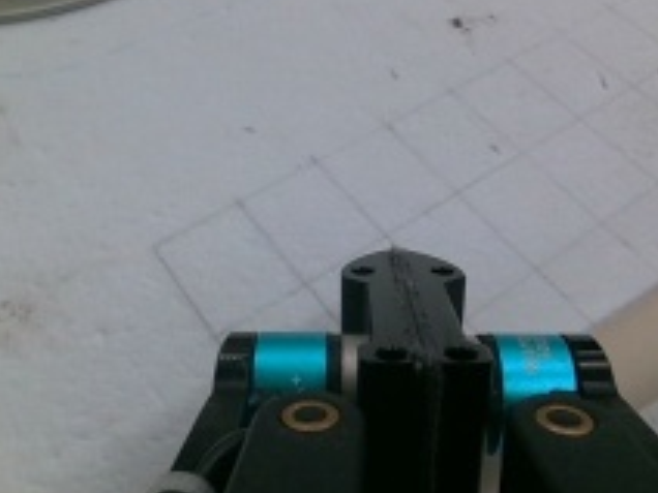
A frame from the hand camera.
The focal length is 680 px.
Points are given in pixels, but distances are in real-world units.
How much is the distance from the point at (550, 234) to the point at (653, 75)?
Looks like 62 mm.
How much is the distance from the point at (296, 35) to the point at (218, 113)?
Looks like 33 mm.
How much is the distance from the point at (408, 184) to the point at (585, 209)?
Looks like 38 mm.
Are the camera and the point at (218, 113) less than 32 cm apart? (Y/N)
Y
